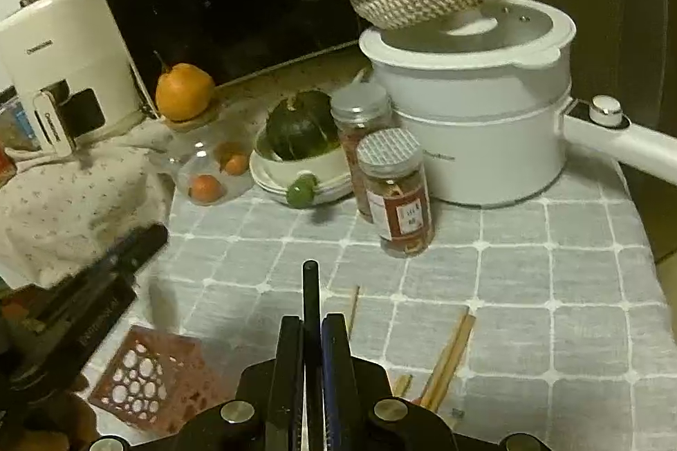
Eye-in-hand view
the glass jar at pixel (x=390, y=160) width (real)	5.4cm
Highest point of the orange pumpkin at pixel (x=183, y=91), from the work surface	18.8cm
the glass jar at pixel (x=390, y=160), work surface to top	11.3cm
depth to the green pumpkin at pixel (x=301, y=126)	49.2cm
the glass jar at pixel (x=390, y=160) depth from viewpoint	35.3cm
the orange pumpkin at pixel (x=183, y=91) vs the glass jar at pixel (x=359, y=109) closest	the glass jar
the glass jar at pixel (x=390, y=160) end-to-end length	12.7cm
